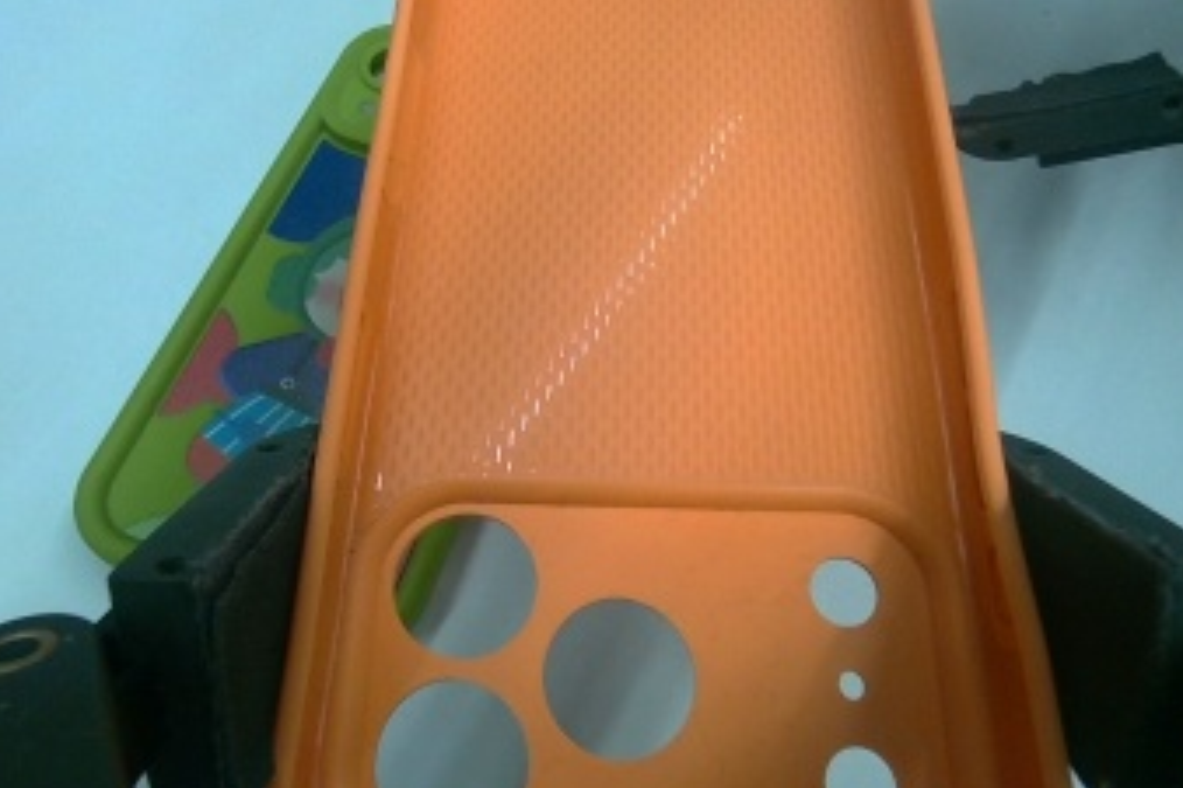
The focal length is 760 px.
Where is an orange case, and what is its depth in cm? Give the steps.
Location: (659, 362)
Endpoints: (327, 415), (992, 415)
Apparent size = 992 - 327 = 665 px
True size: about 7.0 cm
Distance from the camera = focal length * true size / apparent size = 760 * 7.0 / 665 = 8.0 cm
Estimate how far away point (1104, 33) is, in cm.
22.9
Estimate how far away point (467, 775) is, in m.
0.151
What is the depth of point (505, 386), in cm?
8.8
